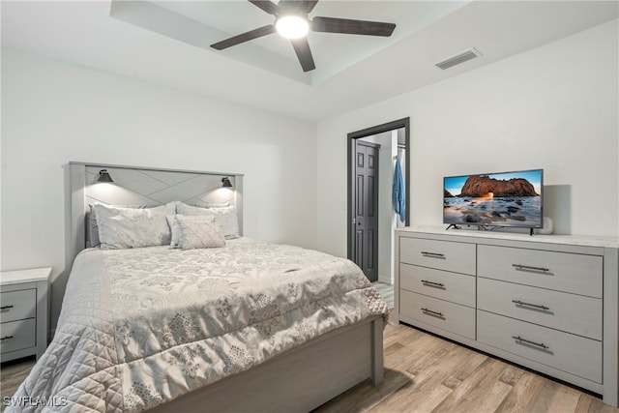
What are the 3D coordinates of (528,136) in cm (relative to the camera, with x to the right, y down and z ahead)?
(188, -60, 243)

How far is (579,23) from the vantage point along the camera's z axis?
2.08 m

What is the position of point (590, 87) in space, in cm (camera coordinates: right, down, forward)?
(212, -90, 214)

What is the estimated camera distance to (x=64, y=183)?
2648 mm

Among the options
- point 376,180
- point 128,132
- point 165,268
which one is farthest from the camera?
point 376,180

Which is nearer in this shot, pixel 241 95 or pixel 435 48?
pixel 435 48

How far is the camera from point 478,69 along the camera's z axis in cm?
274

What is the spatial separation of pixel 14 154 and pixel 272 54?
246 cm

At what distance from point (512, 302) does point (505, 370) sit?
49cm

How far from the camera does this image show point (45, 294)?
7.34 ft

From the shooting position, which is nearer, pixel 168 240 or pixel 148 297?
pixel 148 297

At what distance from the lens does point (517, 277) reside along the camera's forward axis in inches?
82.6

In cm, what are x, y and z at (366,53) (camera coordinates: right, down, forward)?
(52, -140, 260)

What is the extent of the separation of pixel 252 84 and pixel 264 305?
258cm

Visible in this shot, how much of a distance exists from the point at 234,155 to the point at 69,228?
190 cm

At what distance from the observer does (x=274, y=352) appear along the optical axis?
53.9 inches

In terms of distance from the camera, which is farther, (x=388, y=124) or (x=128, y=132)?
(x=388, y=124)

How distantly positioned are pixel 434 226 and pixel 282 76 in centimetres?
225

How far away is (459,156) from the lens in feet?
9.52

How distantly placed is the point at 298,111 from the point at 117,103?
219 cm

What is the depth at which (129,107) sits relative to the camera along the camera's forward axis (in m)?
2.99

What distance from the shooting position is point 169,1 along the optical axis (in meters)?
2.16

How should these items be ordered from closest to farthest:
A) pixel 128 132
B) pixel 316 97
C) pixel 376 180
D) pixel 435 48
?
pixel 435 48
pixel 128 132
pixel 316 97
pixel 376 180
